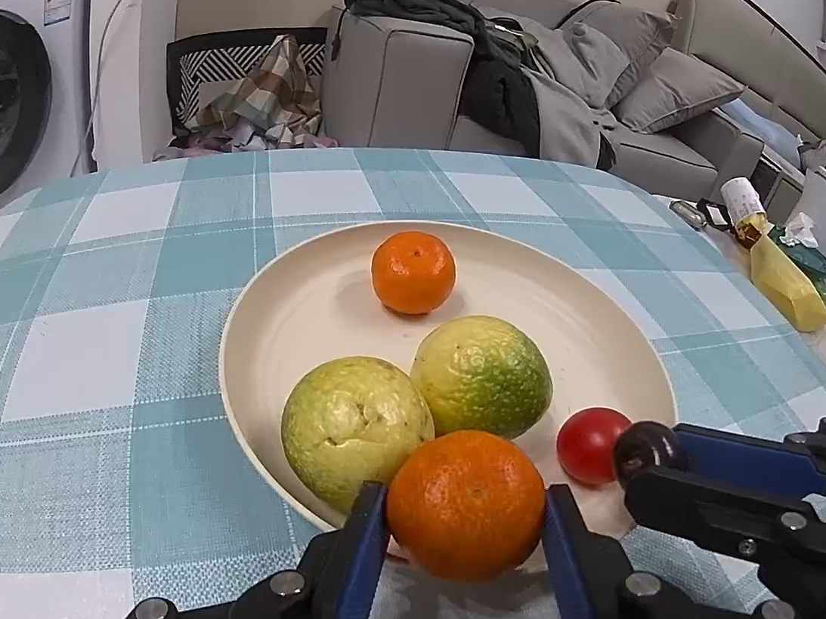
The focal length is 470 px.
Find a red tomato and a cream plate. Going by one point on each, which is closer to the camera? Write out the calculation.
Red tomato: at (592, 444), depth ≈ 16.9 cm
Cream plate: at (297, 323), depth ≈ 20.5 cm
Compare the depths: 16.9 < 20.5
Answer: red tomato
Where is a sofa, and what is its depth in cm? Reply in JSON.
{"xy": [660, 163], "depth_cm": 114.8}
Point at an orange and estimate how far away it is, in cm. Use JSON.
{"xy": [467, 503], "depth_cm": 10.5}
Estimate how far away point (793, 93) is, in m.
1.86
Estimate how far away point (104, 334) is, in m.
0.18
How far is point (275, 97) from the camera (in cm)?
113.4
